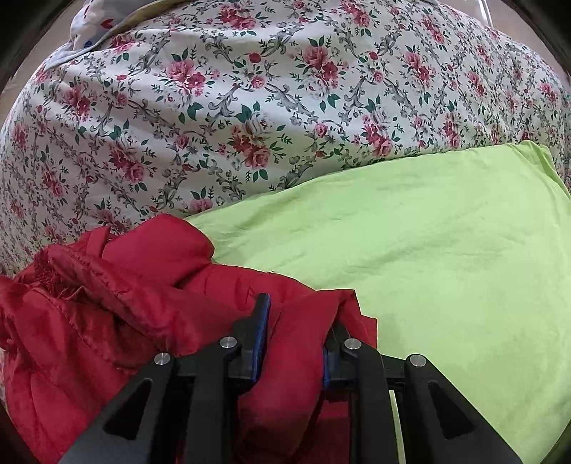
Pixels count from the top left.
How much depth separates the point at (414, 343) from the point at (320, 59) (cm)? Number only. Answer: 5.7
How much depth separates the point at (151, 233) from the point at (367, 115) (cm)? Number only. Answer: 5.4
From this vantage point, how far off is the point at (249, 136) (cm)? Number only. Answer: 20.3
How far do you reckon the point at (429, 225) is from the point at (471, 178) (cm)? Number only. Answer: 12.4
